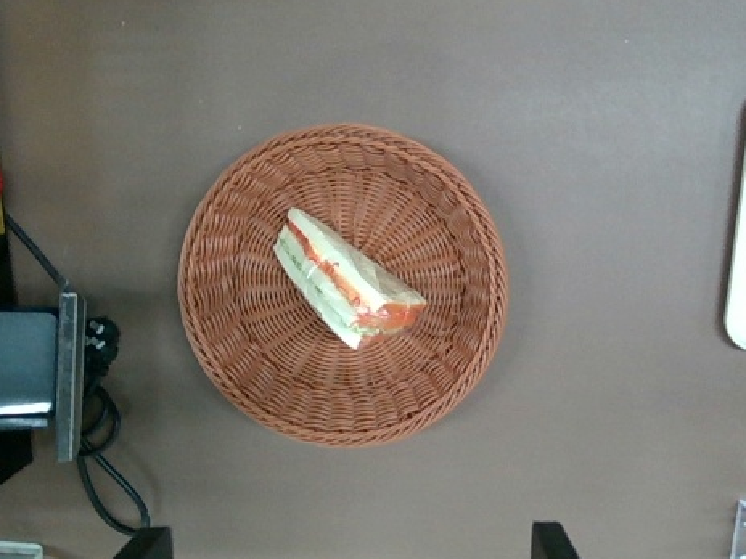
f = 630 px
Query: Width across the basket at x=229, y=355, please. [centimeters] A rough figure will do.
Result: Approximately 29 centimeters.
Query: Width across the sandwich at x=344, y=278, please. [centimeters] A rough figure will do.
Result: Approximately 7 centimeters.
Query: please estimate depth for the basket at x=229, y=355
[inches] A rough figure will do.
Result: Close to 23 inches.
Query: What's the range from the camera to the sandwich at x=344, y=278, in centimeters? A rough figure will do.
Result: About 53 centimeters from the camera.
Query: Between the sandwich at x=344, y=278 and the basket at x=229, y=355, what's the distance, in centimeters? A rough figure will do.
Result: The distance is about 15 centimeters.
